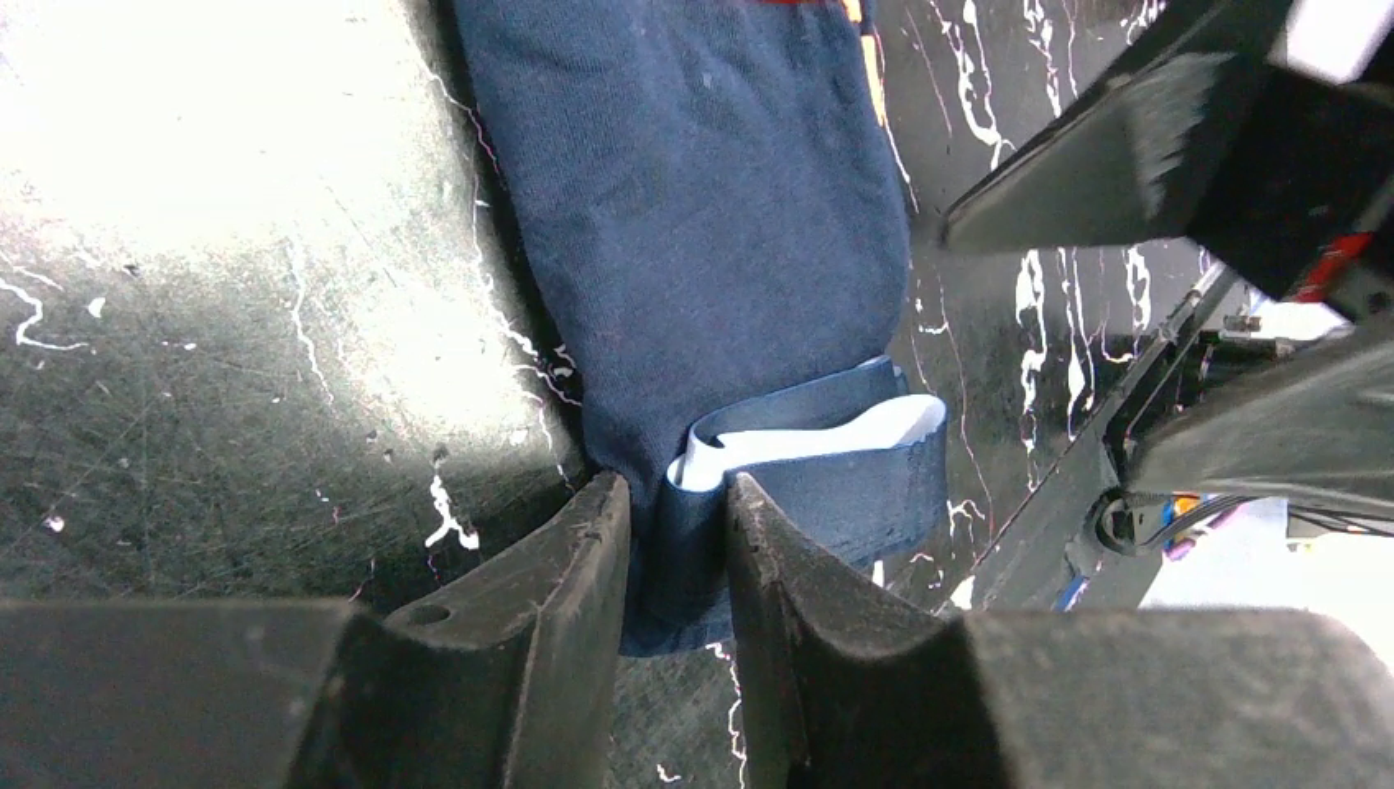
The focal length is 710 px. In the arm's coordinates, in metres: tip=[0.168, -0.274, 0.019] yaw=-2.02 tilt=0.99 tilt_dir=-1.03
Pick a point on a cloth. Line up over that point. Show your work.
Cloth: pixel (679, 115)
Spot straight below the gripper: (672, 485)
Offset right in the image ≈ 0.000 m
Offset up in the image ≈ 0.074 m
Image right, in the arm's axes = (cos(yaw), sin(yaw)) = (cos(-2.02), sin(-2.02)) = (-0.434, -0.901)
Image up, in the arm's axes = (-sin(yaw), cos(yaw)) = (0.901, -0.434)
Move = offset right × image right + offset up × image up = 0.000 × (-0.434, -0.901) + 0.074 × (0.901, -0.434) = (0.067, -0.032) m
New position = tip + move = (0.168, -0.274) + (0.067, -0.032) = (0.235, -0.306) m
Distance to move = √(0.067² + (-0.032)²) = 0.074 m
Lined up before the move (within 0.02 m)? 0.074 ≥ 0.02, so no
